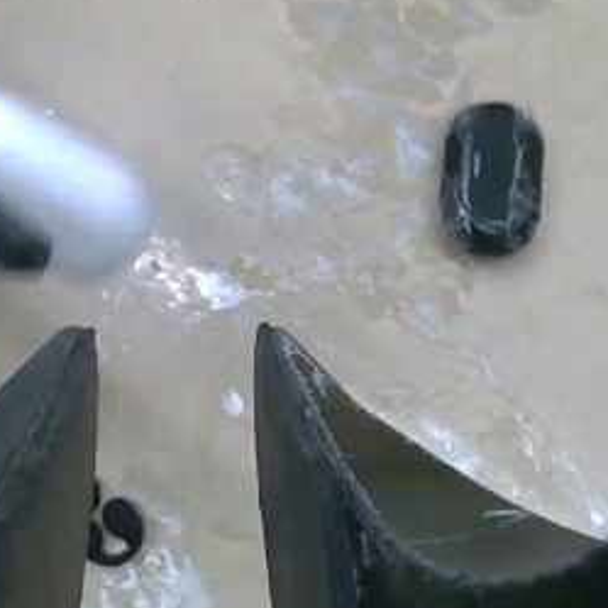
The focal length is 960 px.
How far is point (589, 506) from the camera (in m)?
0.355
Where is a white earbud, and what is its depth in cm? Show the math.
Location: (28, 162)
Edges: (8, 211), (77, 131)
Span in pixels = sqrt((77 - 8)^2 + (211 - 131)^2) = 106 px
True span: about 2.7 cm
Distance = focal length * true span / span in pixels = 960 * 2.7 / 106 = 24.5 cm
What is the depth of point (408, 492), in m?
0.083
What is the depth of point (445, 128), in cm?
41.3
